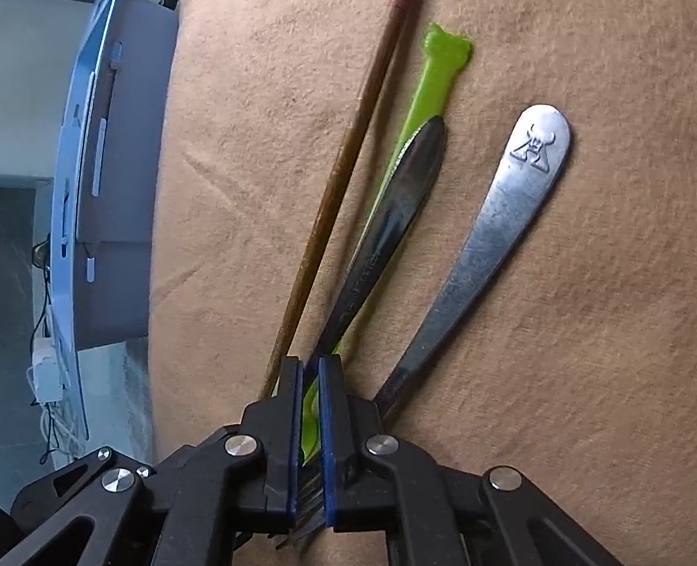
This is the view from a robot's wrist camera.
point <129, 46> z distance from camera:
19.5 centimeters
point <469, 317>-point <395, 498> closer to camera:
point <395, 498>
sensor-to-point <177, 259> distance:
19.9 centimeters
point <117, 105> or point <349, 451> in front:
point <349, 451>
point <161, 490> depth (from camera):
6.8 centimeters
